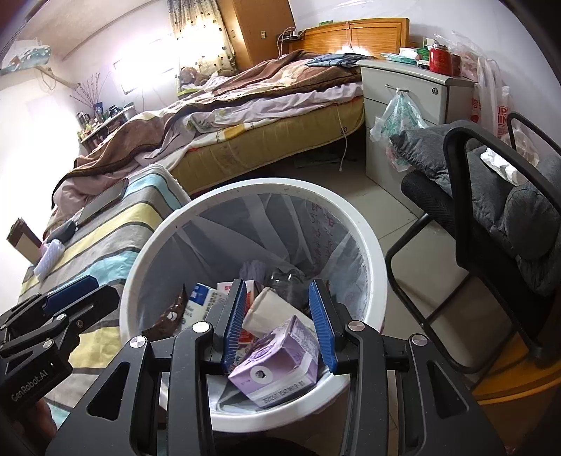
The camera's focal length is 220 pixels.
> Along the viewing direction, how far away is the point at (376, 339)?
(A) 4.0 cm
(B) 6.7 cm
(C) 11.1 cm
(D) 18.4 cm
(B)
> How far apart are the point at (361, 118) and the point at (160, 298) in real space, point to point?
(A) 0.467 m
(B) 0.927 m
(B)
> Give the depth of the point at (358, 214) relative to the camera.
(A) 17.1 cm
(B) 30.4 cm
(A)
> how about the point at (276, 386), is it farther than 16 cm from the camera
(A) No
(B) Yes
(A)
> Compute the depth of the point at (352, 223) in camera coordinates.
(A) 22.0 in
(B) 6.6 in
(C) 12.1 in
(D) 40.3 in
(B)
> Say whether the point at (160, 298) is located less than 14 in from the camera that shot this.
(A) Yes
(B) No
(A)
